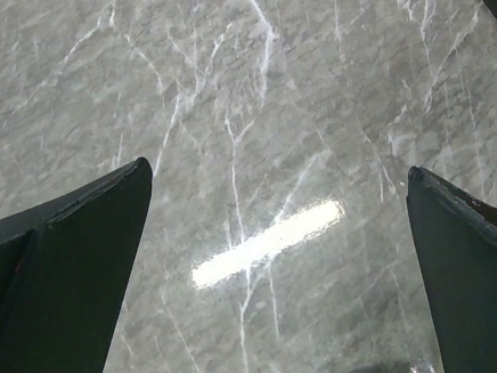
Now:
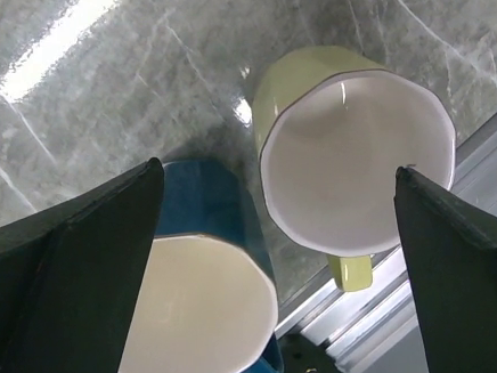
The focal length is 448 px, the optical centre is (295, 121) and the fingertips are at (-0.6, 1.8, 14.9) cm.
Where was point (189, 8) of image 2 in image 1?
[411, 264]
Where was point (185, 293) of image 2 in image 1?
out of view
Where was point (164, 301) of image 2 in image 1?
out of view
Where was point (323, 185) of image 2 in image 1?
out of view
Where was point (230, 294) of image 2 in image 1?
out of view
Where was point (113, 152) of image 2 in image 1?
[319, 349]
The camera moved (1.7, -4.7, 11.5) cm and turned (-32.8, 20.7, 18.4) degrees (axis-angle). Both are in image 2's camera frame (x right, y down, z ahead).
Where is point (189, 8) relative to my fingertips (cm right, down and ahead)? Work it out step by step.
Match in image 1: (411, 264)
Lens distortion: small
Without the rotation = (411, 264) rotated by (32.8, -20.7, -18.4) degrees = (241, -15)
Parallax in x = 241 - 189 = 52 px
Pixels from centre = 241 - 295 = -54 px
Depth = (focal length × move right - pixels from centre × move ahead) / parallax = (448 × 1.7 - (-54) × 11.5) / 52 = (761.6 - (-621)) / 52 = 1382.6 / 52 = 26.6 cm
Right of the camera = (x - centre x) × depth / focal length = (189 - 295) × 26.6 / 448 = -6.3 cm
Down from the camera = (y - centre y) × depth / focal length = (8 - 121) × 26.6 / 448 = -6.7 cm
Offset = (right, down, depth) - fingertips = (-6.3, -6.7, 26.6) - (-0.6, 1.8, 14.9) = (-5.7, -8.5, 11.7) cm
Between the fingers? no
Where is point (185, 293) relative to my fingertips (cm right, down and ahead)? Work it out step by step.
Match in image 1: out of view, so can't triangulate
Depth by eye ≈ 19.6 cm
Right of the camera = (x - centre x) × depth / focal length = (185 - 295) × 19.6 / 448 = -4.8 cm
Down from the camera = (y - centre y) × depth / focal length = (293 - 121) × 19.6 / 448 = 7.5 cm
Offset = (right, down, depth) - fingertips = (-4.8, 7.5, 19.6) - (-0.6, 1.8, 14.9) = (-4.2, 5.7, 4.7) cm
Between the fingers? no
